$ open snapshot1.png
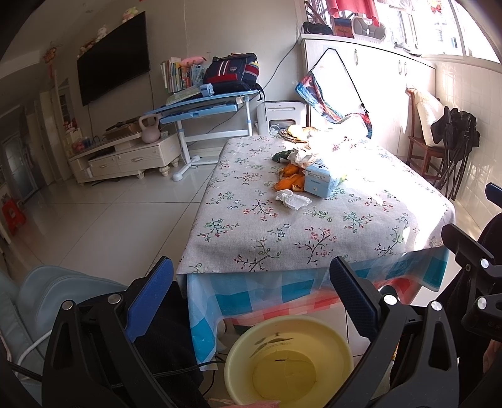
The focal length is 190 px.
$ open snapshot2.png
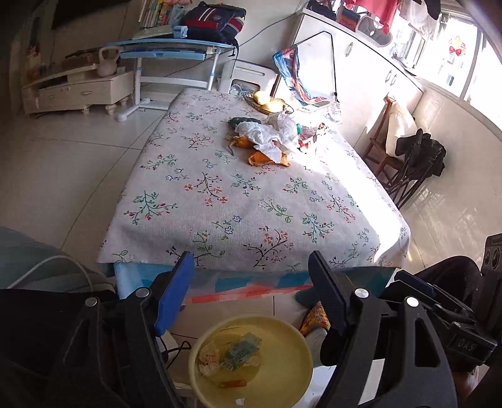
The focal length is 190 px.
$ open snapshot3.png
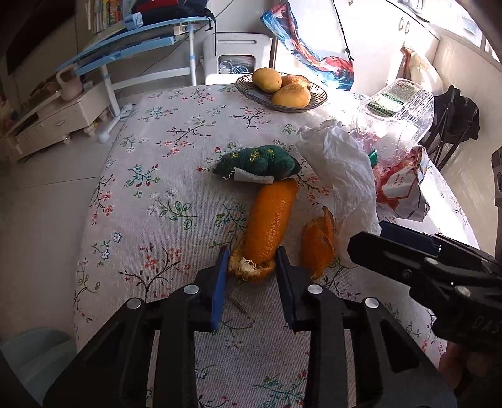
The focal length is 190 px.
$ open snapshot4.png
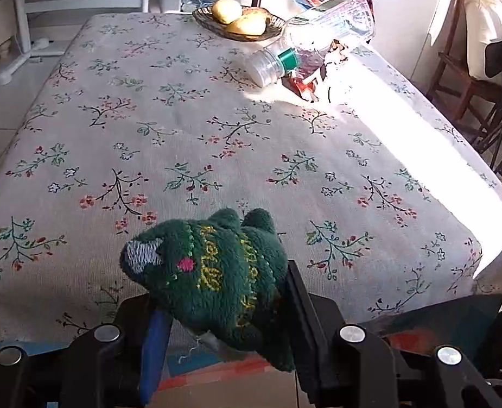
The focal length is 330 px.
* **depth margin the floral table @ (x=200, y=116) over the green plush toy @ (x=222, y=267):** 19.4cm
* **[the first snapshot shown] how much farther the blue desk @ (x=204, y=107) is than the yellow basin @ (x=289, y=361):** 72.6cm
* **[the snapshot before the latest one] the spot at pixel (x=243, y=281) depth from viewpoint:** 11.9cm
